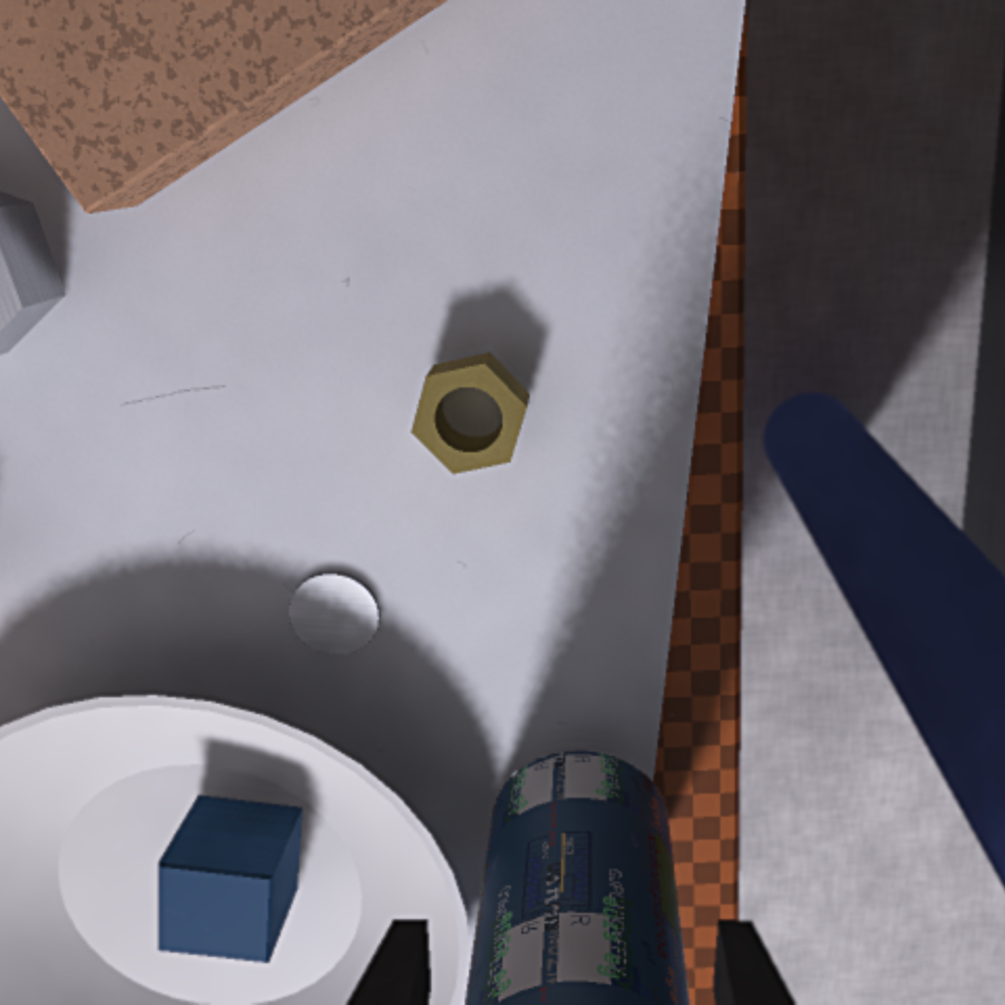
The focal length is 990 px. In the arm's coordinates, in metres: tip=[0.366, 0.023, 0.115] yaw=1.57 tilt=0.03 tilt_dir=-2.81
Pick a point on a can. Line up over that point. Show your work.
Can: at (578, 890)
Spot straight below the gripper: (582, 511)
Gap right in the image ≈ 0.000 m
Gap up in the image ≈ -0.072 m
Image right, in the arm's axes = (cos(yaw), sin(yaw)) = (cos(1.57), sin(1.57)) = (0.001, 1.000)
Image up, in the arm's axes = (-sin(yaw), cos(yaw)) = (-1.000, 0.001)
Move = gap right × image right + gap up × image up = 0.000 × (0.001, 1.000) + (-0.072) × (-1.000, 0.001) = (0.072, 0.000) m
Goal = tip + move = (0.366, 0.023) + (0.072, 0.000) = (0.438, 0.023) m
Distance to move = √(0.072² + 0.000²) = 0.072 m
Lined up to begin with (within 0.02 m)? 0.072 ≥ 0.02, so no
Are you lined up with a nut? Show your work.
Nut: at (461, 444)
Spot straight below the gripper: (582, 511)
Gap right in the image ≈ -0.031 m
Gap up in the image ≈ 0.021 m
Image right, in the arm's axes = (cos(yaw), sin(yaw)) = (cos(1.57), sin(1.57)) = (0.001, 1.000)
Image up, in the arm's axes = (-sin(yaw), cos(yaw)) = (-1.000, 0.001)
Move = gap right × image right + gap up × image up = -0.031 × (0.001, 1.000) + 0.021 × (-1.000, 0.001) = (-0.021, -0.031) m
Goal = tip + move = (0.366, 0.023) + (-0.021, -0.031) = (0.345, -0.008) m
Distance to move = √((-0.021)² + (-0.031)²) = 0.037 m
Lined up (within 0.02 m)? 0.037 ≥ 0.02, so no
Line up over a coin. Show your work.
Coin: at (333, 612)
Spot straight below the gripper: (582, 511)
Gap right in the image ≈ -0.069 m
Gap up in the image ≈ -0.030 m
Image right, in the arm's axes = (cos(yaw), sin(yaw)) = (cos(1.57), sin(1.57)) = (0.001, 1.000)
Image up, in the arm's axes = (-sin(yaw), cos(yaw)) = (-1.000, 0.001)
Move = gap right × image right + gap up × image up = -0.069 × (0.001, 1.000) + (-0.030) × (-1.000, 0.001) = (0.030, -0.069) m
Goal = tip + move = (0.366, 0.023) + (0.030, -0.069) = (0.396, -0.046) m
Distance to move = √(0.030² + (-0.069)²) = 0.075 m
Lined up to begin with (within 0.02 m)? 0.075 ≥ 0.02, so no
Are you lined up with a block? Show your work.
Block: at (229, 878)
Spot straight below the gripper: (582, 511)
Gap right in the image ≈ -0.093 m
Gap up in the image ≈ -0.093 m
Image right, in the arm's axes = (cos(yaw), sin(yaw)) = (cos(1.57), sin(1.57)) = (0.001, 1.000)
Image up, in the arm's axes = (-sin(yaw), cos(yaw)) = (-1.000, 0.001)
Move = gap right × image right + gap up × image up = -0.093 × (0.001, 1.000) + (-0.093) × (-1.000, 0.001) = (0.093, -0.093) m
Goal = tip + move = (0.366, 0.023) + (0.093, -0.093) = (0.459, -0.070) m
Distance to move = √(0.093² + (-0.093)²) = 0.132 m
Lined up (within 0.02 m)? 0.132 ≥ 0.02, so no
